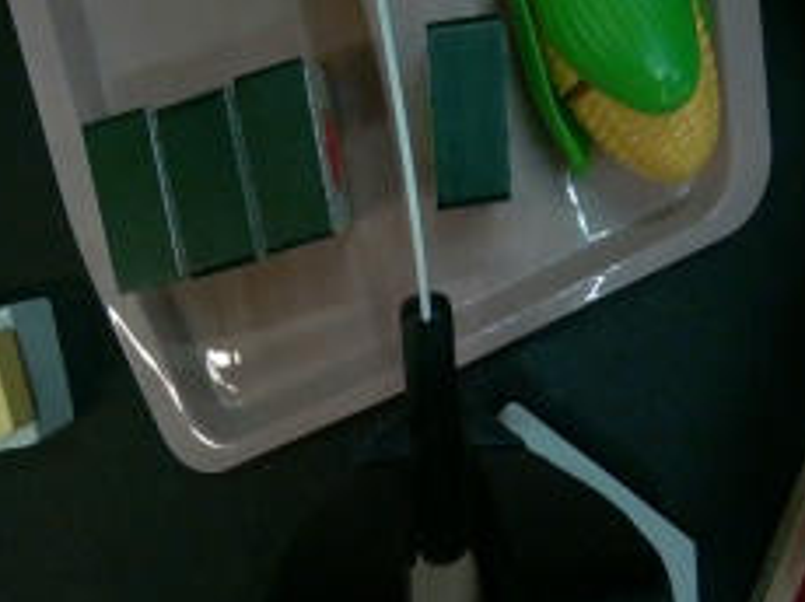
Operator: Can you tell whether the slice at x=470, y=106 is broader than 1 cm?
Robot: Yes.
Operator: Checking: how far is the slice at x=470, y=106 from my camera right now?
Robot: Somewhere near 6 in.
